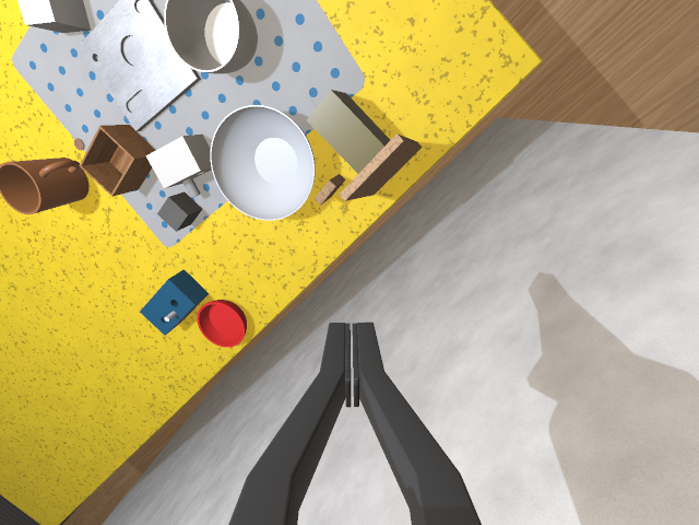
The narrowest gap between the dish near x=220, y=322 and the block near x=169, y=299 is 0.8 centimeters.
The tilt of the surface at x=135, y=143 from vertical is 0°.
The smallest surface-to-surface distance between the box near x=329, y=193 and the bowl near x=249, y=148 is 0.9 centimeters.
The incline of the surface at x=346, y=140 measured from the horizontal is 0°.
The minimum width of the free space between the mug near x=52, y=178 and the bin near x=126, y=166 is 2.5 centimeters.
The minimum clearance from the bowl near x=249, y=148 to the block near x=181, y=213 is 8.2 centimeters.
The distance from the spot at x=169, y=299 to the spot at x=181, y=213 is 16.1 centimeters.
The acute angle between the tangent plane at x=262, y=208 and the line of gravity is 35°.
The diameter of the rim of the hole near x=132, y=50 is 3.8 centimeters.
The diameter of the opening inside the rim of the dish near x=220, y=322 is 8.4 centimeters.
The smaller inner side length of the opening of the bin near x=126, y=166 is 5.7 centimeters.
